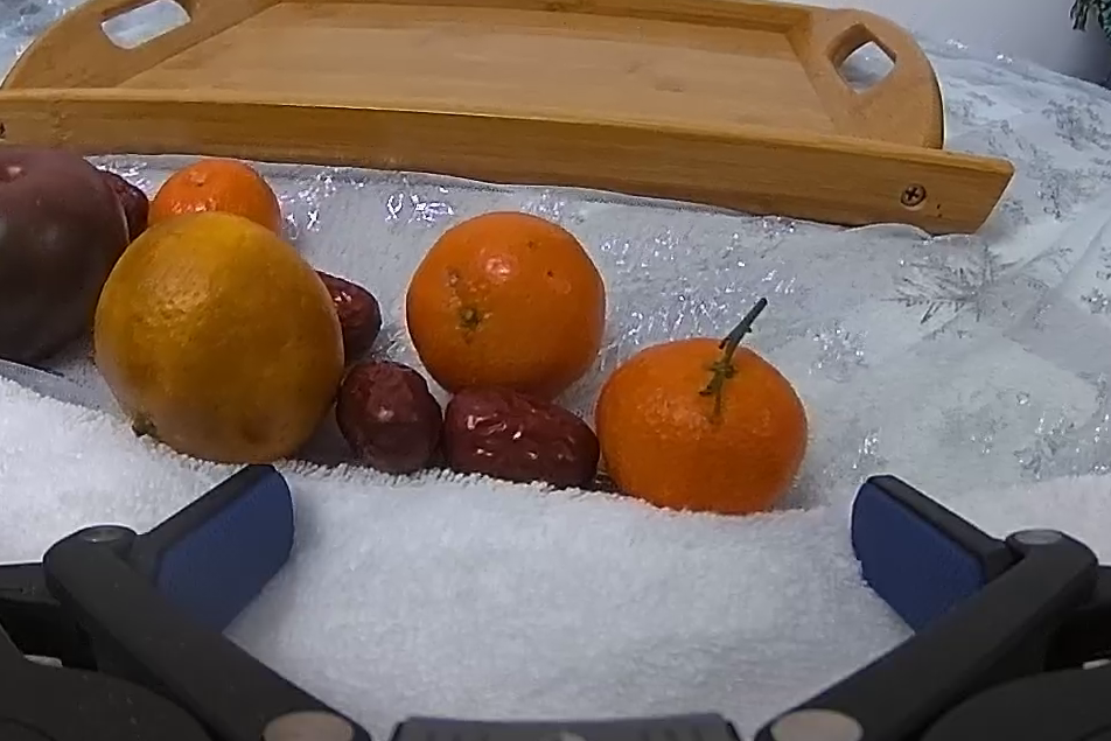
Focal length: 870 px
(1) Quick one: is the stemmed tangerine under 2cm wide?
Solution: no
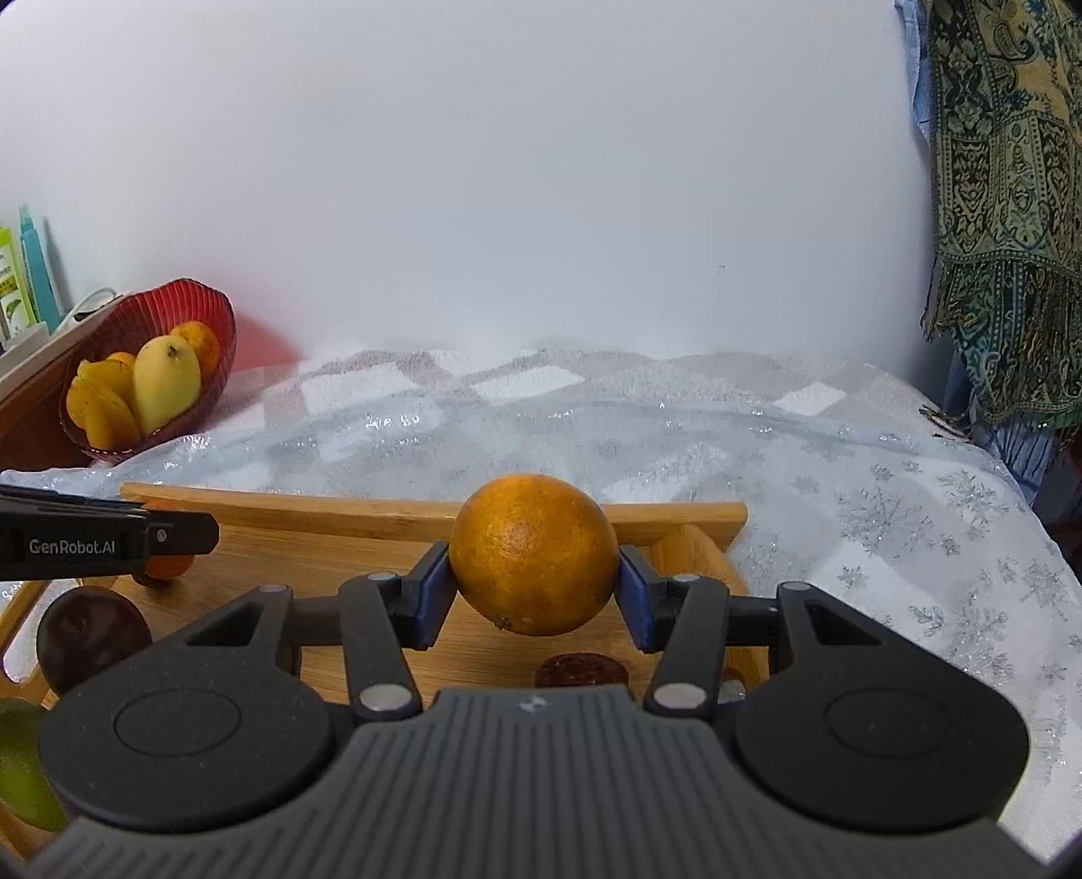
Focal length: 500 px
(2) Quick one: is the larger orange under 5.8cm wide?
Solution: yes
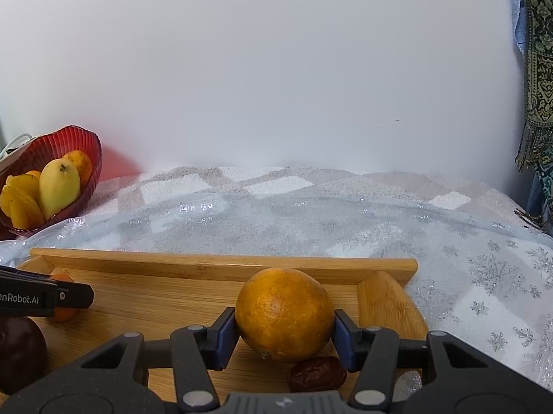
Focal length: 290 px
(3) Quick one: is the big orange under 2.2cm wide?
Solution: no
